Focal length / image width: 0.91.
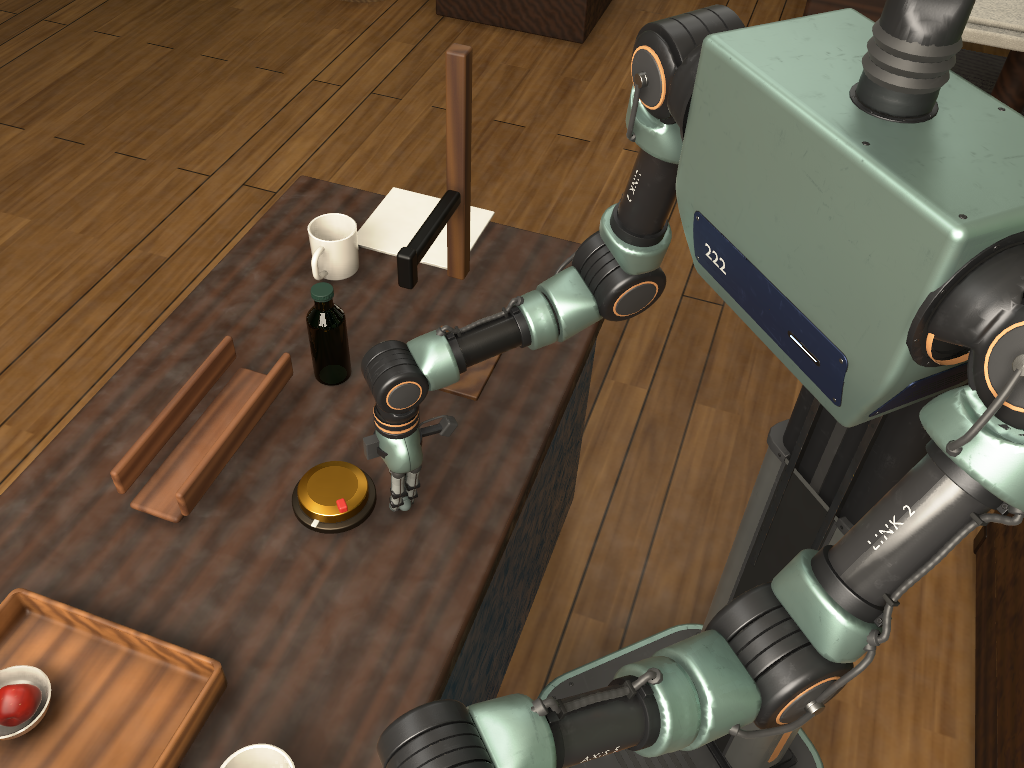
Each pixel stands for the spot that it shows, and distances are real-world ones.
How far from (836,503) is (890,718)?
110.0 centimetres

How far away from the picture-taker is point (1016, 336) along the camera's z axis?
631mm

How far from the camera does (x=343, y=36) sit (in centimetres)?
407.3

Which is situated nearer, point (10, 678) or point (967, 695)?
point (10, 678)

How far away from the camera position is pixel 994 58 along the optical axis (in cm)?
415.5

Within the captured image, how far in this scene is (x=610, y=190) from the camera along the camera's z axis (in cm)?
333.5

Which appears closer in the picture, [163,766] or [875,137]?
[875,137]

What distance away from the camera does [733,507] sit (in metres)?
2.371

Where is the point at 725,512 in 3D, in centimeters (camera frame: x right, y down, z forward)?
(53.6, 32.3, 235.9)

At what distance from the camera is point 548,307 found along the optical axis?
1183 millimetres

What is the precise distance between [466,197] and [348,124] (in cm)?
243.1

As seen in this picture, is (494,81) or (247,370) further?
(494,81)

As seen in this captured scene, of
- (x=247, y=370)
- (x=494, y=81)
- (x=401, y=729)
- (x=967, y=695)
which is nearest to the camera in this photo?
(x=401, y=729)

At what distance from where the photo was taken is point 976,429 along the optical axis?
2.089 feet

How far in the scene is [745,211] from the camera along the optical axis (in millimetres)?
838

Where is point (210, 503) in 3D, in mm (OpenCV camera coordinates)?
(-431, 171, 1344)

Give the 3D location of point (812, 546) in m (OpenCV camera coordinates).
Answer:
(0.389, 0.210, 1.217)

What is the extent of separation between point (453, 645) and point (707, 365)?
1.698 meters

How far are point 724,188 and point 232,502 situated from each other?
84.5cm

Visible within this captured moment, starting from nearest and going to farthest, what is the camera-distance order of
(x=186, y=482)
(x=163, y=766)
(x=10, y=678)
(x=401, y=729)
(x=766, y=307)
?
1. (x=401, y=729)
2. (x=766, y=307)
3. (x=163, y=766)
4. (x=10, y=678)
5. (x=186, y=482)

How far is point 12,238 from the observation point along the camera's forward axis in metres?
3.004

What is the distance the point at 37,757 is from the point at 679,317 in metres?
2.177

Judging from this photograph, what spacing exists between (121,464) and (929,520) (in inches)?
40.53
